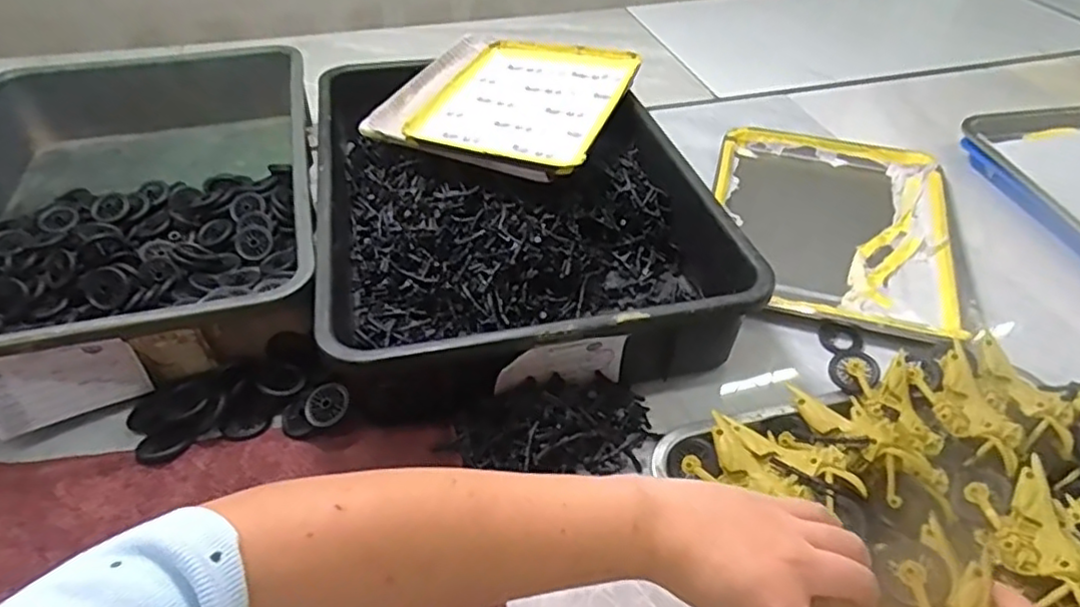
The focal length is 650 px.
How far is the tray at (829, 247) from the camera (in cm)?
74.2
